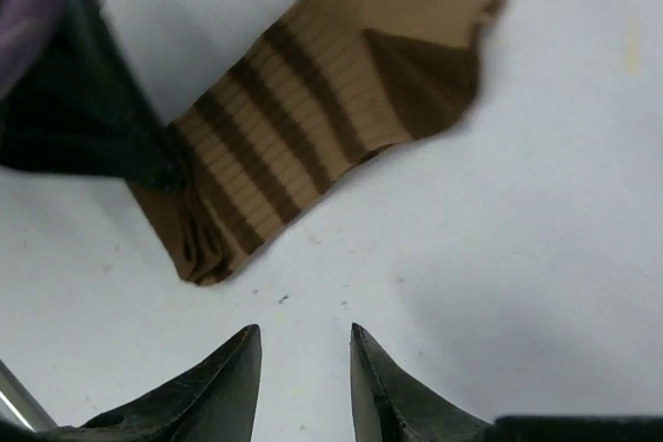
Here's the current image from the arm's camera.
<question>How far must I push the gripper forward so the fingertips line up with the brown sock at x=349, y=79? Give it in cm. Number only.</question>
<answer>12.9</answer>
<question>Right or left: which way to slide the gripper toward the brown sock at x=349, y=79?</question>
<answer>right</answer>
